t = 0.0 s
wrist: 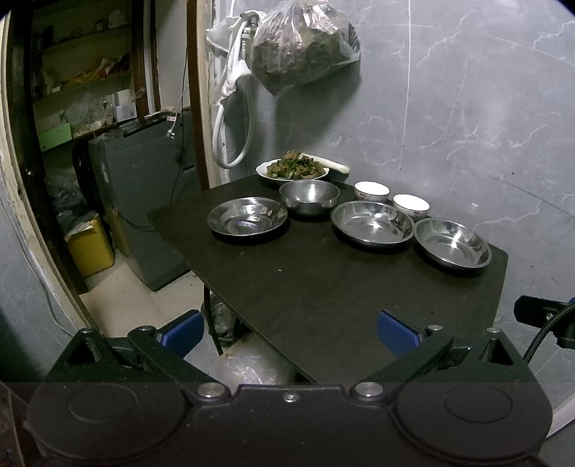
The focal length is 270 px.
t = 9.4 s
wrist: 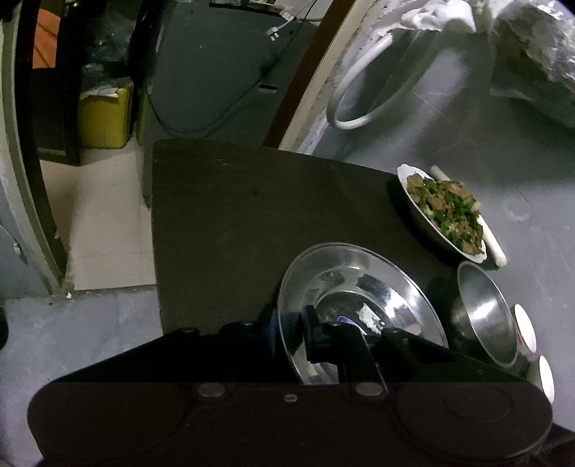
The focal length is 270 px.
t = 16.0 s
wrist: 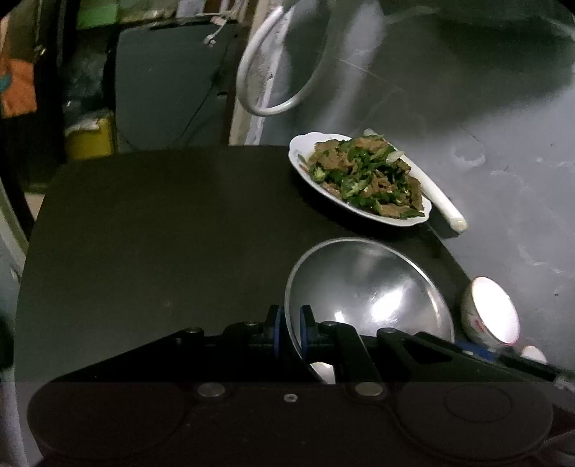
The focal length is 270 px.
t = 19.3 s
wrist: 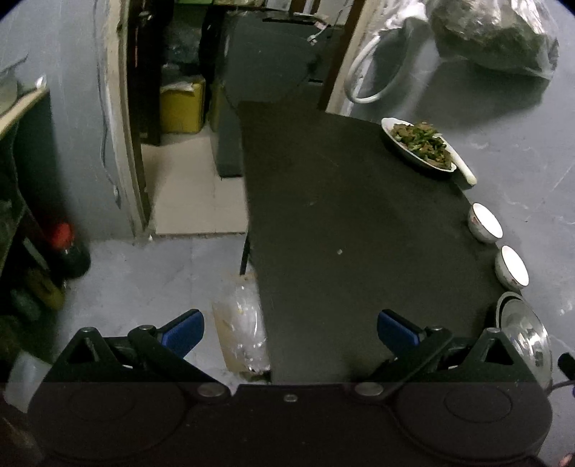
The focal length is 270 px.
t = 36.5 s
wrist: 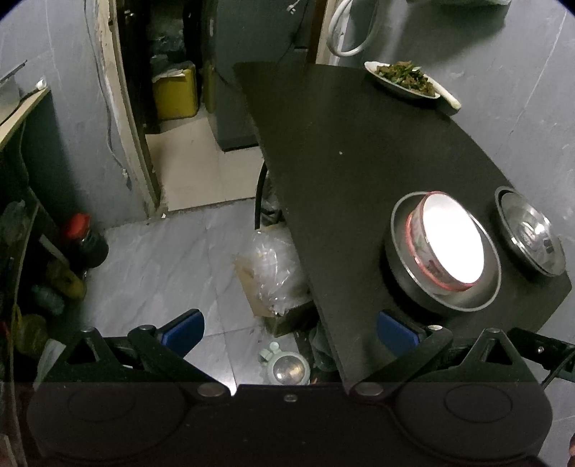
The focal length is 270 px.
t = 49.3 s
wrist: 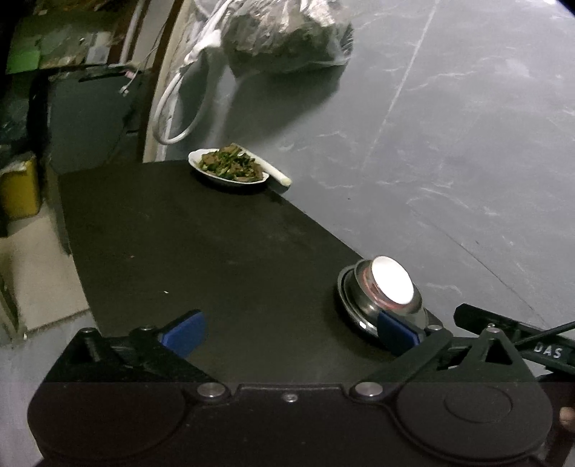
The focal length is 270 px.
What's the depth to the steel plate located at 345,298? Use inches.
About 15.1 inches from the camera.
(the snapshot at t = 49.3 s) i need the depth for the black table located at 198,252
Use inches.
Roughly 15.7 inches.
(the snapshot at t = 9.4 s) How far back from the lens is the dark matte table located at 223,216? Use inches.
Approximately 8.5 inches.
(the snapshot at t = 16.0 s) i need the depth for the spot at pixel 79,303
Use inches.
Looks like 6.0 inches.
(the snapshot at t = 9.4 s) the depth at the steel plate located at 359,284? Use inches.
Approximately 8.4 inches.
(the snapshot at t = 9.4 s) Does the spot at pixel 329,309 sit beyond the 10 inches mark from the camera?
No
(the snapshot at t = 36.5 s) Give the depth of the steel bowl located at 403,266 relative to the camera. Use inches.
7.5 inches.
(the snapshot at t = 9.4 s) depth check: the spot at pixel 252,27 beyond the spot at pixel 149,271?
No
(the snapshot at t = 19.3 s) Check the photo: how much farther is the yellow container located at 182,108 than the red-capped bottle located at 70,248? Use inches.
23.4 inches.
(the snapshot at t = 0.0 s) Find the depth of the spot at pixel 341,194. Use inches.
Around 26.7 inches.
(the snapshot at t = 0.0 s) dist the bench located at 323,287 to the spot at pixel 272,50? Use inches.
21.4 inches
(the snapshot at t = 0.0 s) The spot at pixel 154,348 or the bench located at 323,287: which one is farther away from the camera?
The bench located at 323,287.
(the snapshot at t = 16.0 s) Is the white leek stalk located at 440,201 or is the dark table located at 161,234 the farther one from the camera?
My answer is the white leek stalk.
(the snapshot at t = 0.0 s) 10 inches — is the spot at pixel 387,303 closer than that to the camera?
No
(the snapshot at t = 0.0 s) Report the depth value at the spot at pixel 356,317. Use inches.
Around 13.4 inches.
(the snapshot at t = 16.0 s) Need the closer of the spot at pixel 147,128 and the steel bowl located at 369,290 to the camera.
The steel bowl located at 369,290 sits closer.
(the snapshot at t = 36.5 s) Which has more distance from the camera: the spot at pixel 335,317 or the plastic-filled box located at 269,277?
The farther one is the plastic-filled box located at 269,277.
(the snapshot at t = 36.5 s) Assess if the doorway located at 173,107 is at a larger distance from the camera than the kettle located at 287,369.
Yes
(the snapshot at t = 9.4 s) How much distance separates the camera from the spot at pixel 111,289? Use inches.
I'd estimate 32.1 inches.
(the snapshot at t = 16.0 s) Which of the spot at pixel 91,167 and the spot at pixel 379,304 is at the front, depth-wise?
Pretty sure it's the spot at pixel 379,304.
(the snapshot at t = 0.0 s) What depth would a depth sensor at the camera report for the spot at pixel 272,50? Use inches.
Its depth is about 20.2 inches.
